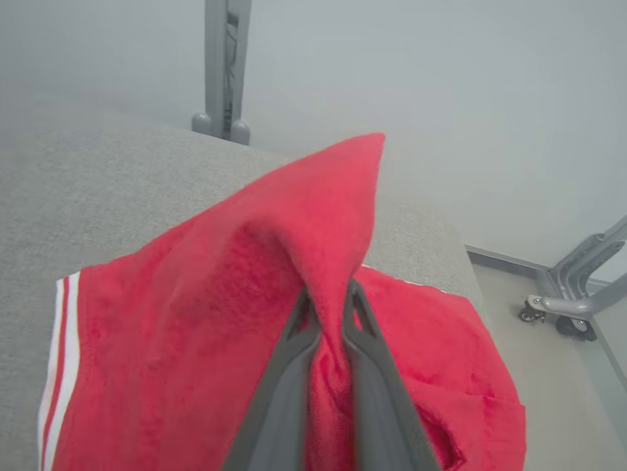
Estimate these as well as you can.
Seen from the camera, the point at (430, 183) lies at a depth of 75 cm.
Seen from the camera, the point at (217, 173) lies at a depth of 36 cm.
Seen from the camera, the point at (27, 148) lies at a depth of 30 cm.
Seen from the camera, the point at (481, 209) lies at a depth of 79 cm.
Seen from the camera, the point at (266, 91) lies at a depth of 64 cm.
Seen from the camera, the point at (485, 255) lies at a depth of 89 cm.
